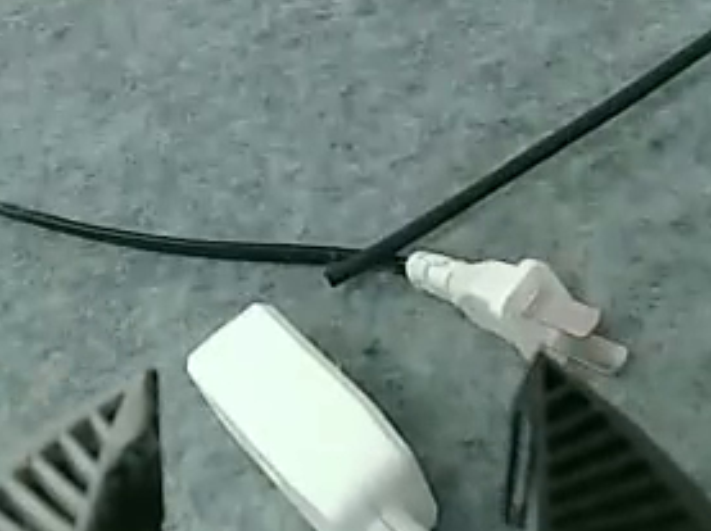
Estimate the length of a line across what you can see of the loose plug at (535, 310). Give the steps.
Physical span ≈ 4.1 cm
Edge pixels: (453, 257), (621, 366)
Apparent span = √((621 - 453)² + (366 - 257)²) = 200 px
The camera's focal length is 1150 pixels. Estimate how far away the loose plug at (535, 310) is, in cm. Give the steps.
Depth = focal length × physical span / apparent span = 1150 × 4.1 / 200 = 23.6 cm
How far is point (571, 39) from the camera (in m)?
0.293
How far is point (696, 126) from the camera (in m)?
0.259
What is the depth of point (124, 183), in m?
0.316
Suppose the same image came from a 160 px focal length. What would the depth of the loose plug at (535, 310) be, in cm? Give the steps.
Depth = focal length × physical span / apparent span = 160 × 4.1 / 200 = 3.3 cm
